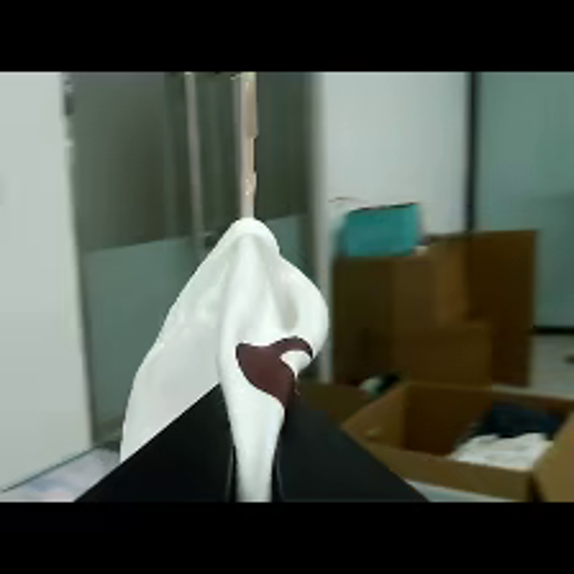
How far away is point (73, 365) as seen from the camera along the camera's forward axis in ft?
4.603

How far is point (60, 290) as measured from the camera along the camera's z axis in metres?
1.343

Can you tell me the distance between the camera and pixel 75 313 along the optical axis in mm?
1385

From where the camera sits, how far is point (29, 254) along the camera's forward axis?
1273mm

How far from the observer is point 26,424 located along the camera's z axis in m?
1.325

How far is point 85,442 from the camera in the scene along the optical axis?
4.754ft

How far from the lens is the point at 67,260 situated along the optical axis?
1.347 metres
